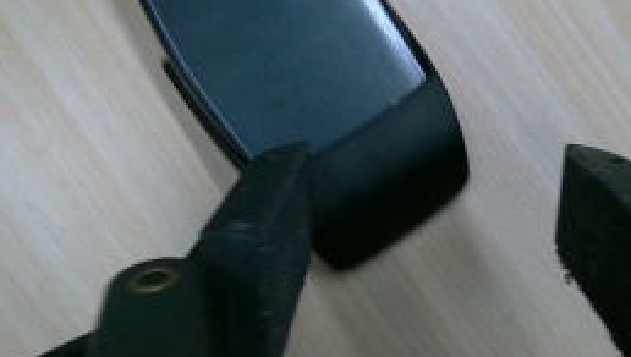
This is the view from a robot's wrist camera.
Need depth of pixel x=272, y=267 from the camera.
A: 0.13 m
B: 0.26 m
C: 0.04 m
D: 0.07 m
D: 0.07 m
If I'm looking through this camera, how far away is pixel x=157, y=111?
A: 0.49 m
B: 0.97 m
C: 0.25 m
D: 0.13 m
D: 0.13 m
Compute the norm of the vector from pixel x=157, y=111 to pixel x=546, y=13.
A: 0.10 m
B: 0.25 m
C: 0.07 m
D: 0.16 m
A: 0.10 m
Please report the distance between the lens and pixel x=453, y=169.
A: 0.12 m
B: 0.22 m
A: 0.12 m
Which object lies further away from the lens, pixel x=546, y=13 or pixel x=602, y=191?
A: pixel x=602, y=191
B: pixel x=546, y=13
B: pixel x=546, y=13
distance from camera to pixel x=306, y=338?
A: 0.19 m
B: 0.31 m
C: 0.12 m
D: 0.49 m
C: 0.12 m
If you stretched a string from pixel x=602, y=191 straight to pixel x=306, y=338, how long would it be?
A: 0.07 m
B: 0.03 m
A: 0.07 m
